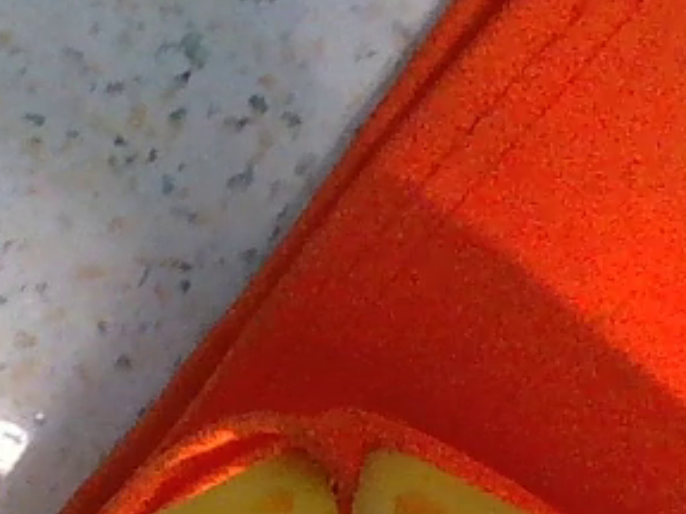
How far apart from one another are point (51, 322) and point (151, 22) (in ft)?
0.136

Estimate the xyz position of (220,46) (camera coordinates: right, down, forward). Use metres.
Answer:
(-0.015, -0.026, 0.114)

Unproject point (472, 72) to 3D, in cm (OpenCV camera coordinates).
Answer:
(1.7, -2.5, 12.1)

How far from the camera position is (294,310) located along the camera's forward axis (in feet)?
0.421

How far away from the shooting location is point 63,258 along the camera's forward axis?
119 mm

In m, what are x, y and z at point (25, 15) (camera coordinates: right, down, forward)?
(-0.038, -0.029, 0.107)

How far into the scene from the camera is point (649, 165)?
0.437 ft

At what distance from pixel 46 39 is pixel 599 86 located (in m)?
0.073

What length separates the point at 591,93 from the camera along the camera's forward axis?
0.417 ft

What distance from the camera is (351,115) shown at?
121 mm

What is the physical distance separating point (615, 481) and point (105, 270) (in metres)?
0.088

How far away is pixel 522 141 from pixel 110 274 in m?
0.058

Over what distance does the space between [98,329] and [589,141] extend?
0.072 meters

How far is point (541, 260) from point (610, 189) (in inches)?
0.56

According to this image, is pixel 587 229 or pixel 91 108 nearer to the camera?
pixel 91 108

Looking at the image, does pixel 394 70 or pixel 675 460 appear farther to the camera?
pixel 675 460

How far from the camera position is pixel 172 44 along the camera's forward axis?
11.3 cm

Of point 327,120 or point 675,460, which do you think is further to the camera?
point 675,460

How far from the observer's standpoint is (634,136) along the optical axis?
0.429ft

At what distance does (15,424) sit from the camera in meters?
0.126

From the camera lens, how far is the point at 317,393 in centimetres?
13.5
